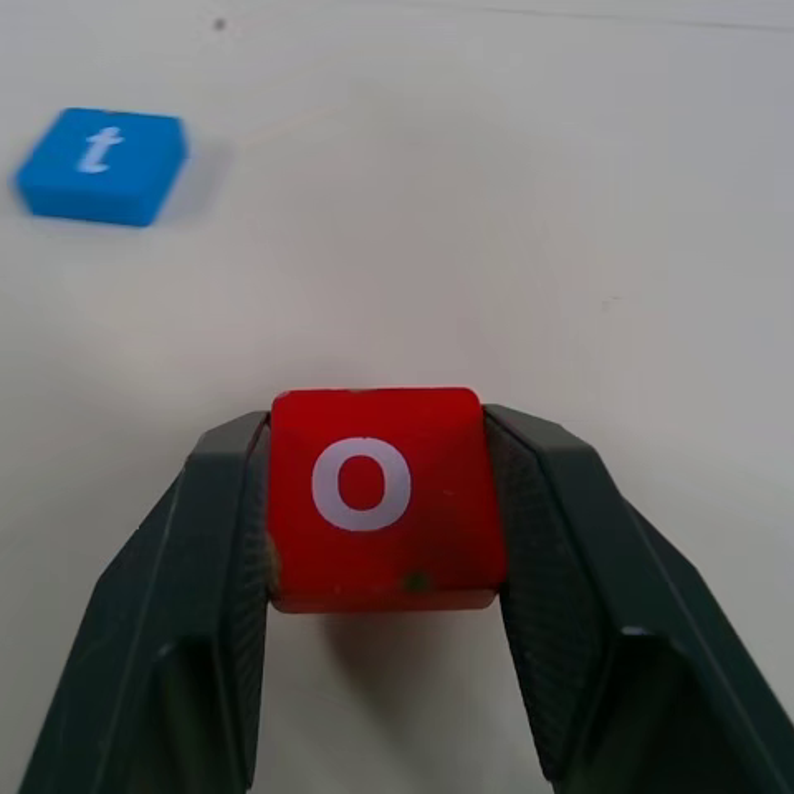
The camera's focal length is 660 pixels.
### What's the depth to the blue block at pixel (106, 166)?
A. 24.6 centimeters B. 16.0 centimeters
B.

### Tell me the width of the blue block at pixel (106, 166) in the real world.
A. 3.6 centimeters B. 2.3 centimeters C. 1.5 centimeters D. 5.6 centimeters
A.

